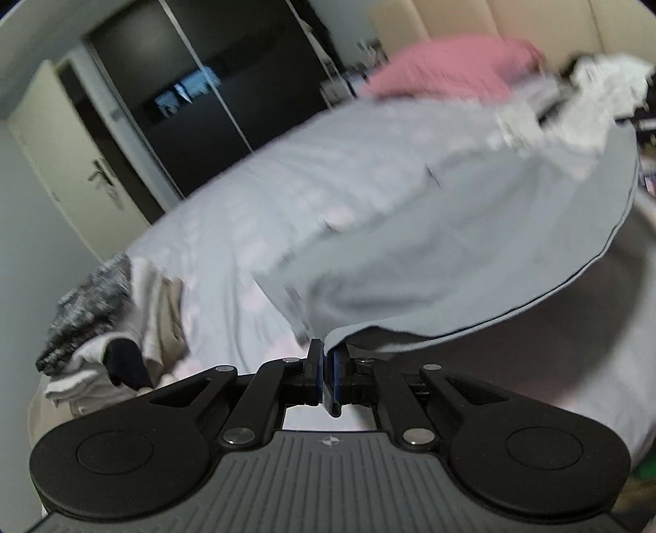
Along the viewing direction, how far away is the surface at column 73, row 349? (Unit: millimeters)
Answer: Approx. 331 millimetres.
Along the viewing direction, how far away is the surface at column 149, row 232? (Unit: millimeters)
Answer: Approx. 1379 millimetres.
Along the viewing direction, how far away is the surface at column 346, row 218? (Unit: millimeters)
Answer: Approx. 533 millimetres.
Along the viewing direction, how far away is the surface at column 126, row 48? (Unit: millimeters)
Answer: Approx. 1521 millimetres.
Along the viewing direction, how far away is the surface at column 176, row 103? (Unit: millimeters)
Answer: Approx. 1946 millimetres.
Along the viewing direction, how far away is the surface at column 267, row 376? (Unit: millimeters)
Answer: Approx. 92 millimetres.
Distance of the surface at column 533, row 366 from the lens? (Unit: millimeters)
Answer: Approx. 207 millimetres.
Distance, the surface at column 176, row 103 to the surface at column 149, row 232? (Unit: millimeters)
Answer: Approx. 1310 millimetres.
